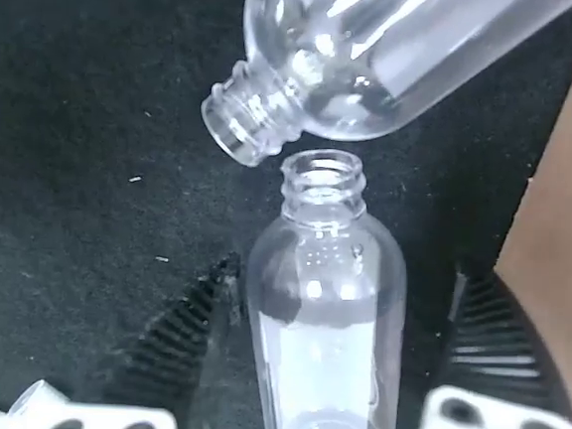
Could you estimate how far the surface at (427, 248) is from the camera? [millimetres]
about 137 mm
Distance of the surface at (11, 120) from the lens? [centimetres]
about 12.6 cm
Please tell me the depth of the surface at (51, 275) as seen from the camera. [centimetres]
about 15.1 cm
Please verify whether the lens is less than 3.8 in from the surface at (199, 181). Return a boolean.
false
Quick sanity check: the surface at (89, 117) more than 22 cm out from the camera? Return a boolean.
false
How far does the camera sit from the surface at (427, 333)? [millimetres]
about 152 mm
